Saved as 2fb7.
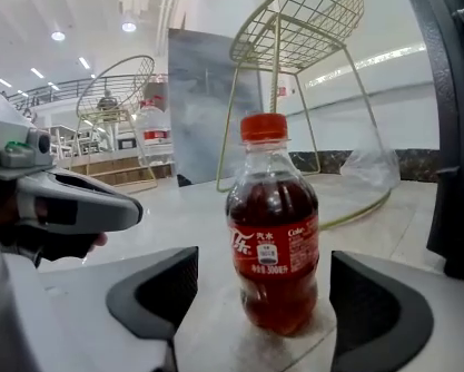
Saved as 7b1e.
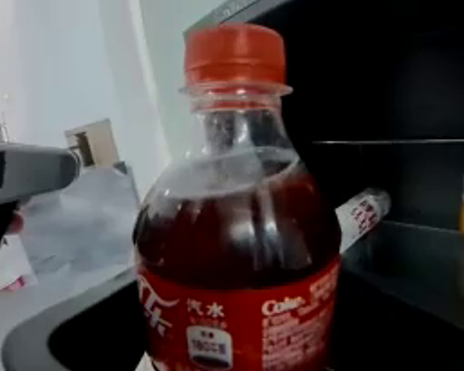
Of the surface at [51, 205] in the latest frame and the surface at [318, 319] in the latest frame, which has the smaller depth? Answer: The surface at [318, 319] in the latest frame is closer.
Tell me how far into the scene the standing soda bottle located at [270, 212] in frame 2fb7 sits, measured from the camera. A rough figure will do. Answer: Looks like 81 mm.
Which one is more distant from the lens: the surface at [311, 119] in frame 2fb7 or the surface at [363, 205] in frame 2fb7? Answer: The more distant is the surface at [311, 119] in frame 2fb7.
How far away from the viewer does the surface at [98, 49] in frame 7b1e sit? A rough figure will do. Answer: I'd estimate 1064 mm.
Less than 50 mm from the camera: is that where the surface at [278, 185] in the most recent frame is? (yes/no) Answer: no
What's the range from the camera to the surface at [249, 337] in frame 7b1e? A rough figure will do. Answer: The surface at [249, 337] in frame 7b1e sits about 64 mm away.
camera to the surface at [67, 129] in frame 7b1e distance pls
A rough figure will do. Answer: It's about 1443 mm away.
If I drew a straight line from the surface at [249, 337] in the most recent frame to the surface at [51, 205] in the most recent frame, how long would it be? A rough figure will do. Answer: Roughly 1057 mm.
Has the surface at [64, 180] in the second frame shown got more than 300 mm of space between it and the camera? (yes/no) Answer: no
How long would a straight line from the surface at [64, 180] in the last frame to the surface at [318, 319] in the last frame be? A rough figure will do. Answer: Around 164 mm, point to point.
